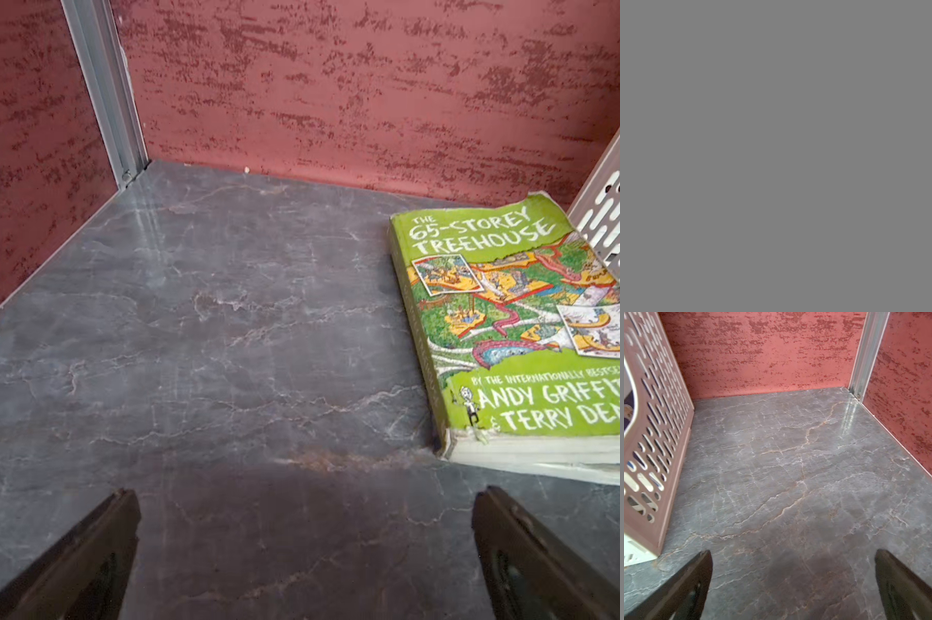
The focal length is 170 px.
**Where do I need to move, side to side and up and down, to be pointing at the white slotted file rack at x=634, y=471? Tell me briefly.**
Go 14.0 cm to the left and 1.4 cm up.

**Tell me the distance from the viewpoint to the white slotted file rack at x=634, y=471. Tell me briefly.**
Around 15.3 cm.

